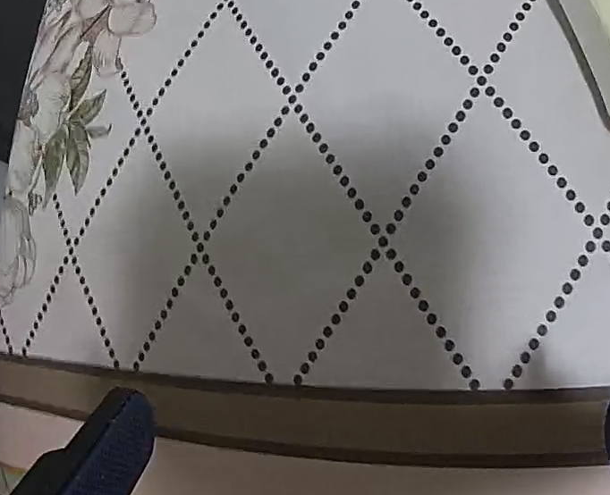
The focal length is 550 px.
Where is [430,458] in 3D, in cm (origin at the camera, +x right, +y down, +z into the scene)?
(3.3, 5.8, 13.8)

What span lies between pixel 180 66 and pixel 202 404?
116 mm

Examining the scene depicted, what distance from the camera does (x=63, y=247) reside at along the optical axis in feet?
0.63

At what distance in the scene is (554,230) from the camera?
0.14 meters

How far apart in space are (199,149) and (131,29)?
0.220 feet

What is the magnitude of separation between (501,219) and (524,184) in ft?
0.04

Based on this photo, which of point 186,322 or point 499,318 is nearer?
point 499,318

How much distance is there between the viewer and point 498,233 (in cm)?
14.0

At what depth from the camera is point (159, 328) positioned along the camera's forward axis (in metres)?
0.17

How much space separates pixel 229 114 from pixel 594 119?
11.2 cm

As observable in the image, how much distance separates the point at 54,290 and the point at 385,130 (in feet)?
0.44

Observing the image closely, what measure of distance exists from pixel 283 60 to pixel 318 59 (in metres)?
0.01

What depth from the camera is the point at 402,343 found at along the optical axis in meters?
0.14

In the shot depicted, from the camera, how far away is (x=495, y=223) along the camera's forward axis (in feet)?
0.46

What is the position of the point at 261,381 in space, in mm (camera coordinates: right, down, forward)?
(-13, 39, 158)

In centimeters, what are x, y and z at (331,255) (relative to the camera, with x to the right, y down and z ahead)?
(0.7, 0.2, 15.6)

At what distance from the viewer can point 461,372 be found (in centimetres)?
13.9

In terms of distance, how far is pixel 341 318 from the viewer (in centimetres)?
15.2

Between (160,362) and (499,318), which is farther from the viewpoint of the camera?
(160,362)

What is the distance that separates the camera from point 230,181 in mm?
171

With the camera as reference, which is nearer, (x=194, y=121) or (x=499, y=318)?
(x=499, y=318)
